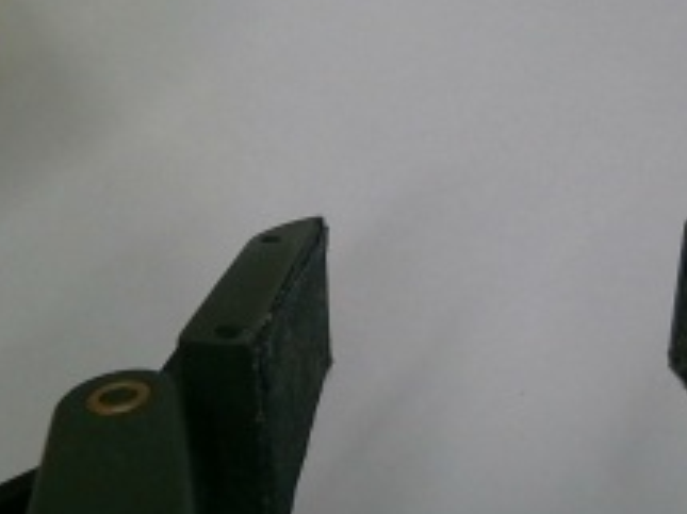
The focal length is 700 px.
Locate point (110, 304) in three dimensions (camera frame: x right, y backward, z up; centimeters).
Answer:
(-5.3, -16.7, -1.1)

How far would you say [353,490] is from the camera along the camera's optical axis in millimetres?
154

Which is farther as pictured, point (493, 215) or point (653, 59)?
point (653, 59)

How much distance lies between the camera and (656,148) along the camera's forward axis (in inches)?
7.95

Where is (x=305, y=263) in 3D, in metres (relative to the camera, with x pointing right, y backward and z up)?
(-0.005, -0.094, -0.001)

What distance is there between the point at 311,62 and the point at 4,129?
0.263 feet

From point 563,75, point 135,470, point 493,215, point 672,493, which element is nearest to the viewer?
point 135,470

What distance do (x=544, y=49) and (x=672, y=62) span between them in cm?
4.5

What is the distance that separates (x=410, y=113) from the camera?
0.20 m

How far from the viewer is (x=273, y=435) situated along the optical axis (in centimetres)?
7.7

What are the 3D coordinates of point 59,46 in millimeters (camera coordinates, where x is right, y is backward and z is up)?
(-74, -195, 56)

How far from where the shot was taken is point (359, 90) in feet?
0.65

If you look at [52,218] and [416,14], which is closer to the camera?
[52,218]

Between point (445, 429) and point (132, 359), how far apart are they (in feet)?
0.24

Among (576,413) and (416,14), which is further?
(416,14)

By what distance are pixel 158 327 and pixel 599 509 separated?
11.1 cm

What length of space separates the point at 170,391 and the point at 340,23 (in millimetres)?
160

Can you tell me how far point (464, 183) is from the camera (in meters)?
0.19

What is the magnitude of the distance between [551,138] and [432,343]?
0.244 feet

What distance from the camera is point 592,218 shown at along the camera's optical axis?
18.9cm

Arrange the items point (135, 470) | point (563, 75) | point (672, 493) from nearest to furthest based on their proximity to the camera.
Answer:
point (135, 470) → point (672, 493) → point (563, 75)

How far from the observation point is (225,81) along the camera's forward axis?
0.642ft

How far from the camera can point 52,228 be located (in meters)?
0.17
